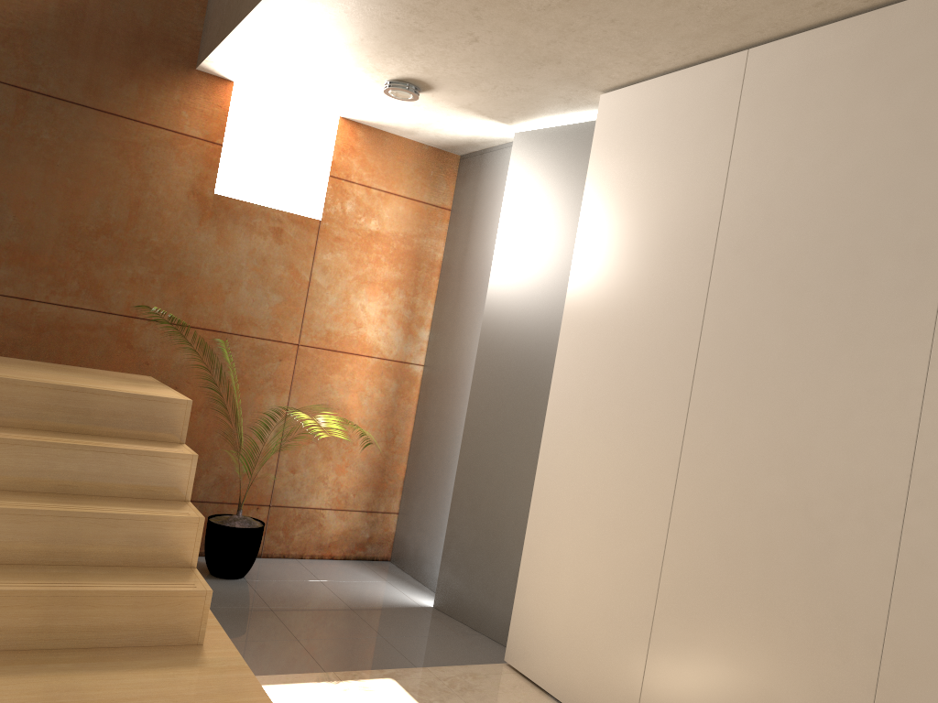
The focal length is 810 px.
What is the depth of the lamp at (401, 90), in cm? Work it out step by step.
Opposite edges: (383, 87), (419, 94)
Actual span ≈ 17.5 cm
Span in the image = √((419 - 383)² + (94 - 87)²) = 37 px
Distance from the camera = focal length · actual span / span in the image = 810 · 17.5 / 37 = 383.1 cm
